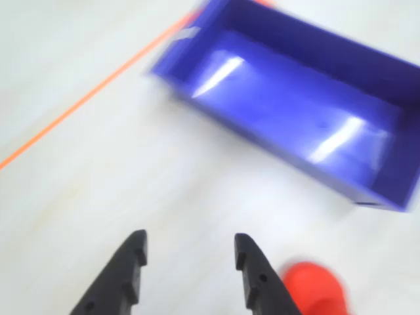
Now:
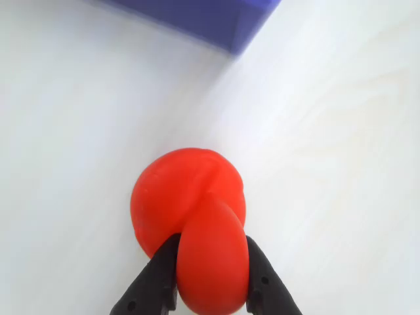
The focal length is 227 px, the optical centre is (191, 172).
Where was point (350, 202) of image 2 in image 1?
out of view
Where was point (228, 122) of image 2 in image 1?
[349, 244]
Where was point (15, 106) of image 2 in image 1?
[200, 210]
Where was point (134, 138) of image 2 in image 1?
[275, 244]
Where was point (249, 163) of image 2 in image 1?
[367, 280]
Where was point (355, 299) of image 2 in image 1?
out of view
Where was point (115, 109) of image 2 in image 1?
[263, 220]
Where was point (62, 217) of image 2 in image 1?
[221, 293]
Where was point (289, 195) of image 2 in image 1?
out of view
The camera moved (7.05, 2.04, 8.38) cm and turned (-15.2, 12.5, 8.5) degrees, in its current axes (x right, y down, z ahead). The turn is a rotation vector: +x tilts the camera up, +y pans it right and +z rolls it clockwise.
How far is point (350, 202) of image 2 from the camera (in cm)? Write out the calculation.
In image 1: out of view, so can't triangulate
Depth ≈ 14.8 cm
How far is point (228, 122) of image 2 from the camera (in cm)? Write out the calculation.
In image 1: (349, 244)
Lens distortion: small
With the camera's turn undone = (349, 244) rotated by (15.2, -12.5, -8.5) degrees = (284, 160)
Shift in x = 284 − 228 = 56 px
Pixels from centre = 284 − 191 = 93 px
Depth = (focal length × move right − pixels from centre × move ahead) / shift = (227 × 7.05 − 93 × 8.38) / 56 = (1600.35 − 779.34) / 56 = 821.01 / 56 = 14.7 cm
